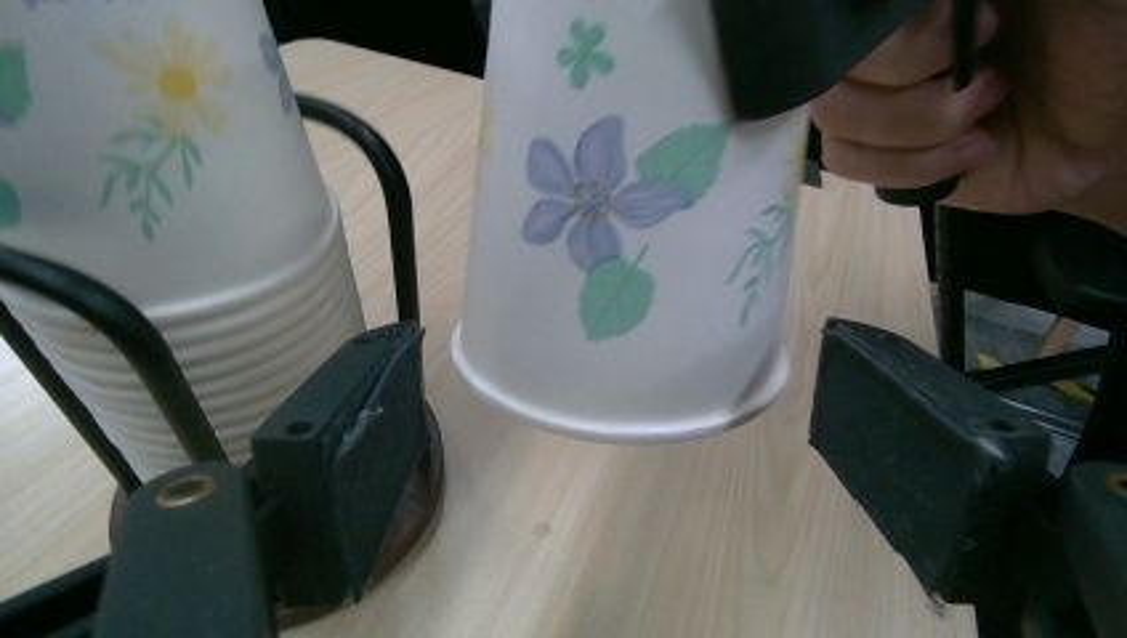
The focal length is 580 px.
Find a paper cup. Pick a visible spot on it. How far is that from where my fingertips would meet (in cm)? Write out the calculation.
Where the fingertips would meet: pixel (613, 357), depth: about 11.4 cm
Paper cup: pixel (620, 330), depth: about 9.3 cm
Ahead = object depth - fingertip depth = 9.3 - 11.4 = -2.1 cm
Right of the fingertips: about 0.0 cm
Down from the fingertips: about -0.6 cm
Distance = sqrt(ahead^2 + right^2 + down^2) = sqrt((-2.1)^2 + 0.0^2 + (-0.6)^2) = 2.2 cm
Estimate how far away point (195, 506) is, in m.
0.059
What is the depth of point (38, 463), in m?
0.206
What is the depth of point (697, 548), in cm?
21.1
